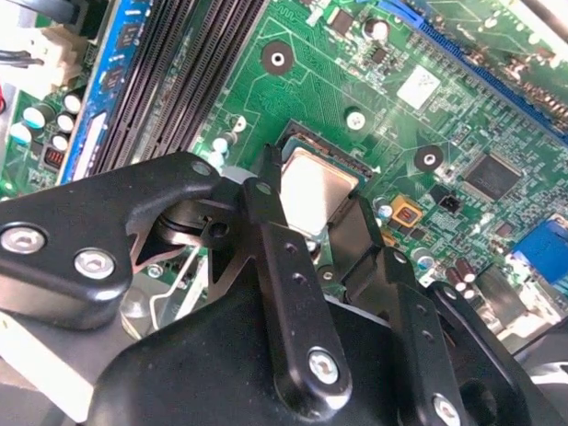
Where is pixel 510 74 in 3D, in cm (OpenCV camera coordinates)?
(5.7, -3.5, 9.1)

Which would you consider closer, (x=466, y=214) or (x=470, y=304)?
(x=466, y=214)

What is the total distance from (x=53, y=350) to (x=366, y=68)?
0.421 ft

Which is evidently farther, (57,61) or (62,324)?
(57,61)

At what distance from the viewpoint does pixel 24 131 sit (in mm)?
140

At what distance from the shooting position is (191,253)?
16.9cm

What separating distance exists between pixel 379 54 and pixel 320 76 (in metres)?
0.023

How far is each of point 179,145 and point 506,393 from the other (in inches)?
5.39

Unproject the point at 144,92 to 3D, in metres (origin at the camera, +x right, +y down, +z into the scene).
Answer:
(-0.052, -0.045, 0.136)

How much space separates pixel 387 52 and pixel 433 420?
0.117 m

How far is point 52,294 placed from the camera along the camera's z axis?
0.198ft

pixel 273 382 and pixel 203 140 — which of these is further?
pixel 203 140

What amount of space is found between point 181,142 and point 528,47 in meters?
0.118

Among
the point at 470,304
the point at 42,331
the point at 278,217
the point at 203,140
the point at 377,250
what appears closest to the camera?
the point at 42,331

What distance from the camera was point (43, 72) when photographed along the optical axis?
116mm

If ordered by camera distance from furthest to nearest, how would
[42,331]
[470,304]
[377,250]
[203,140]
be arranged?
[470,304] > [203,140] > [377,250] > [42,331]

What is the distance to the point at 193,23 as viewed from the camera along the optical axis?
4.98 inches

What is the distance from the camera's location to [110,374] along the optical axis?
5.6cm

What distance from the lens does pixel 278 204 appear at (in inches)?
4.24

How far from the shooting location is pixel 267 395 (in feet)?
0.206

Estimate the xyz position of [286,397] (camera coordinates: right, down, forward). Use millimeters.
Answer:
(0, 32, 63)

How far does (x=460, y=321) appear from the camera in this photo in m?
0.114
